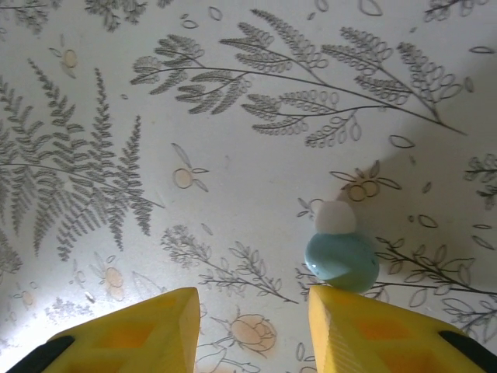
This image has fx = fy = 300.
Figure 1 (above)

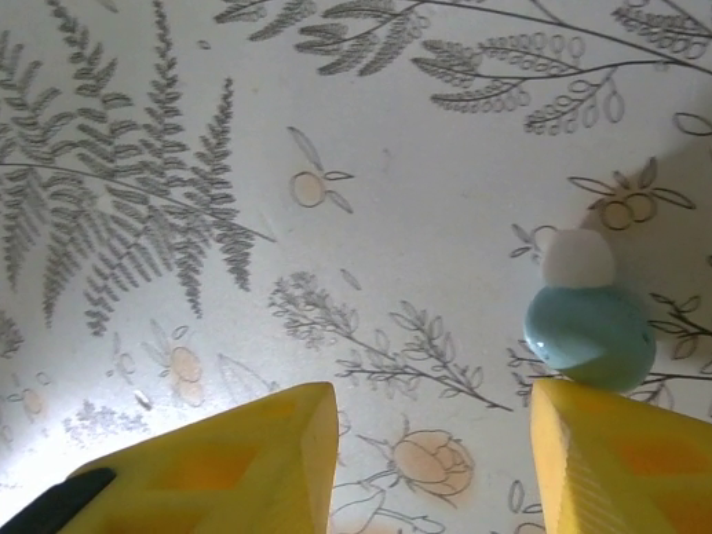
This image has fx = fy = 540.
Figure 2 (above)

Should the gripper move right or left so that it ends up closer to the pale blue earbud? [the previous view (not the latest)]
Right
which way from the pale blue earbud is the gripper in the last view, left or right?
Left
